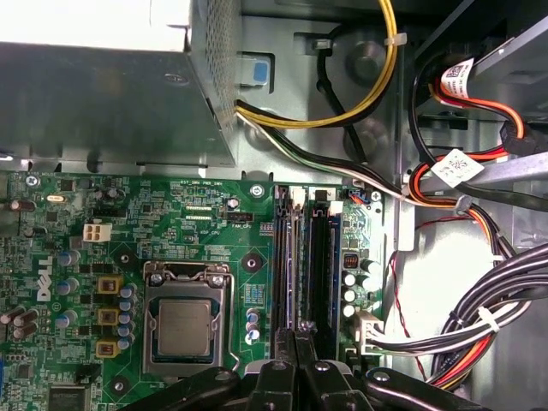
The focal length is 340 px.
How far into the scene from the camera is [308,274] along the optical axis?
0.201m

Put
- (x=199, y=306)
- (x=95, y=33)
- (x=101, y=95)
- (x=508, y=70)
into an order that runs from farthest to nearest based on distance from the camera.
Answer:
(x=199, y=306) > (x=508, y=70) > (x=101, y=95) > (x=95, y=33)

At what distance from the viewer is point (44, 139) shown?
0.489 feet

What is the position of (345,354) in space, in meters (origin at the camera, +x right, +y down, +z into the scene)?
(0.043, 0.086, 0.201)

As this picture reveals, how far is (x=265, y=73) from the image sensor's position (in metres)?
0.218

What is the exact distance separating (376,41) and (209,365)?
0.750 feet

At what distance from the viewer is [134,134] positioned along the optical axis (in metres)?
0.135

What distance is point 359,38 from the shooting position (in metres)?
0.222

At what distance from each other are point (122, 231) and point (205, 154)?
7.4cm

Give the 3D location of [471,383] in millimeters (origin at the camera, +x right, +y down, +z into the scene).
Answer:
(134, 117, 227)

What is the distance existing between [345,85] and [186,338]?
18.6 centimetres

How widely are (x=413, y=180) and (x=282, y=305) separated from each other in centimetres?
10.3

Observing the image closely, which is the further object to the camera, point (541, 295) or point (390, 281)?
point (390, 281)

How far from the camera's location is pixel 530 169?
0.112m

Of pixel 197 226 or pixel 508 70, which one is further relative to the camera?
pixel 197 226

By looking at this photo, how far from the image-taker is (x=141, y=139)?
143 mm

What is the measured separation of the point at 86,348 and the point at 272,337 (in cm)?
11.1

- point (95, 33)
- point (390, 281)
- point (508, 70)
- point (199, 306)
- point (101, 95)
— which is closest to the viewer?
point (95, 33)

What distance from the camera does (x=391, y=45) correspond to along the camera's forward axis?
0.485 ft

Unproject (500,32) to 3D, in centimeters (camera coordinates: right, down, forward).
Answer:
(9.5, -7.4, 14.0)

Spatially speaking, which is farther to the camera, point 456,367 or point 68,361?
point 68,361

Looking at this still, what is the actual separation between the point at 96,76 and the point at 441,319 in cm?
23.5

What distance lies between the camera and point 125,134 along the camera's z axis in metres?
0.134
